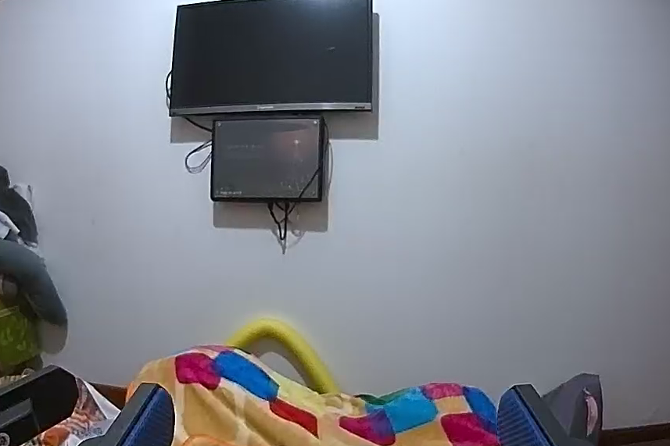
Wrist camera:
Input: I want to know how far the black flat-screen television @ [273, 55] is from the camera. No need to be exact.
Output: Around 1.6 m.
